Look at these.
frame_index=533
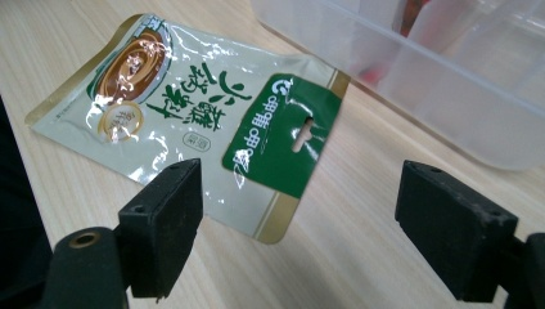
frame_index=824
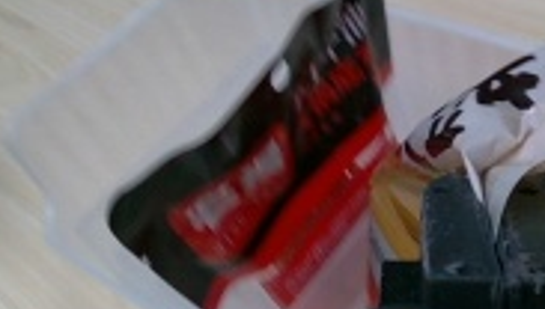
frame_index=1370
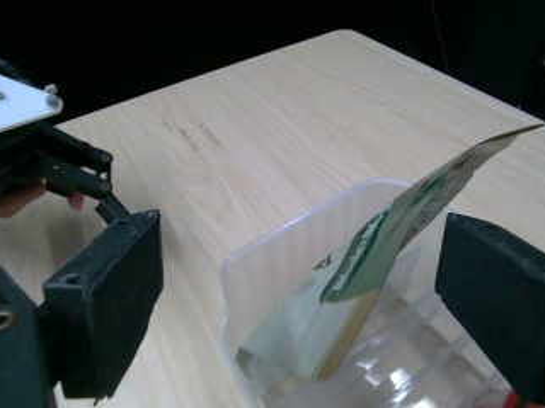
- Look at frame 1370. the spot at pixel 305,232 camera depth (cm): 23
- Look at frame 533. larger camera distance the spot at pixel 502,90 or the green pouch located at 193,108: green pouch located at 193,108
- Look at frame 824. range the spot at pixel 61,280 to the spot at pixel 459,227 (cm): 30
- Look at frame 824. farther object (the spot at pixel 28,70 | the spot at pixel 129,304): spot at pixel 28,70
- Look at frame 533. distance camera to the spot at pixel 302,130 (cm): 16
